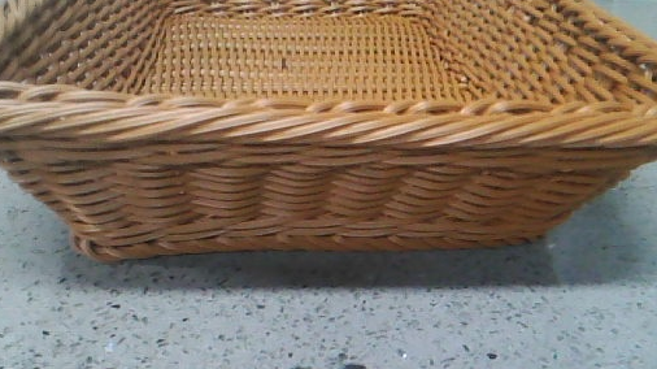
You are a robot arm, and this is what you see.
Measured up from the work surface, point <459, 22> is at 0.031 meters.
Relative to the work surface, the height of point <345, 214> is 0.025 meters.
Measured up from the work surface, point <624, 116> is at 0.066 meters.
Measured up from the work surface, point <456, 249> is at 0.000 meters.
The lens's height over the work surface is 0.132 meters.
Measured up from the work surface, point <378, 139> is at 0.061 meters.
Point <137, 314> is 0.000 meters above the work surface.
